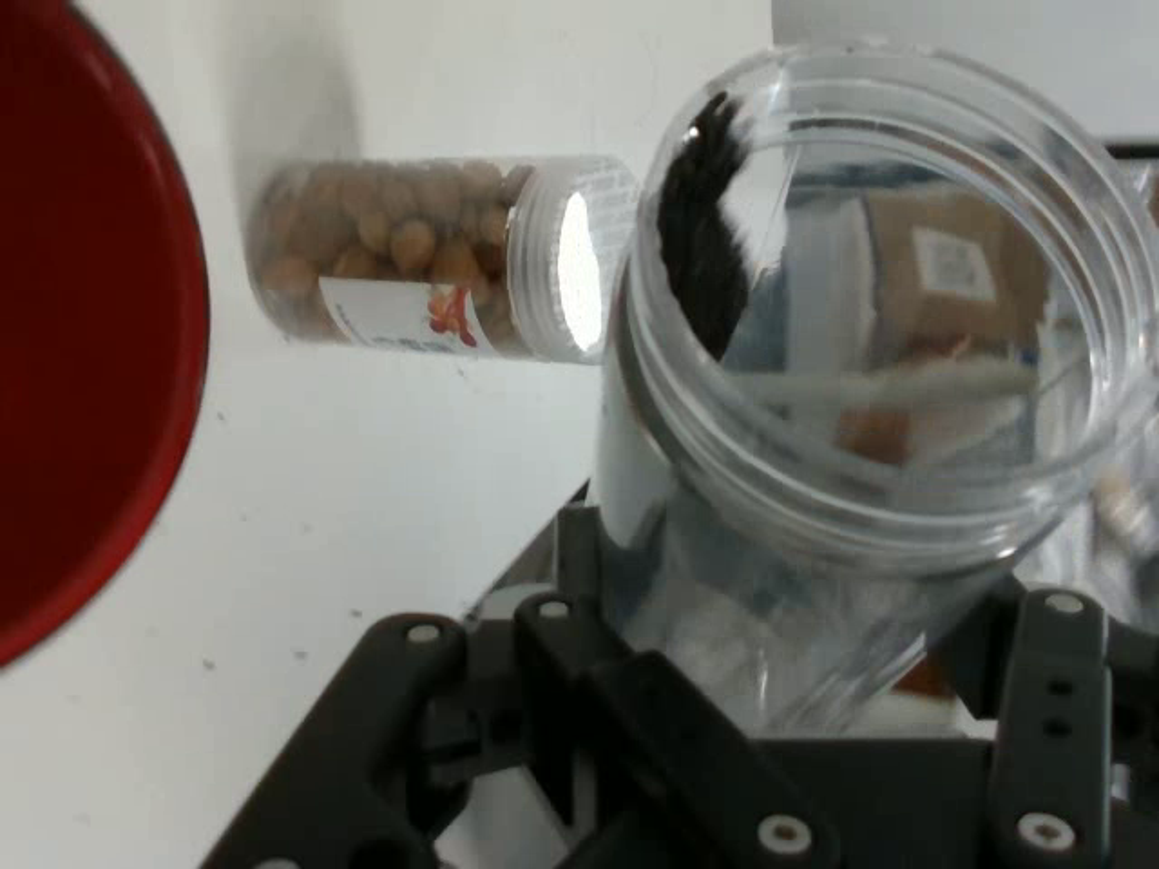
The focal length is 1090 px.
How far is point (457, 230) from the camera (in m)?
0.33
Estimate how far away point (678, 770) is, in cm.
10.1
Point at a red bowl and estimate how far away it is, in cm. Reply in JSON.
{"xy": [102, 272], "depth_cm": 27.6}
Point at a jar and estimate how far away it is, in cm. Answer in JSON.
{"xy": [480, 257], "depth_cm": 32.4}
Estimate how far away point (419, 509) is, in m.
0.46
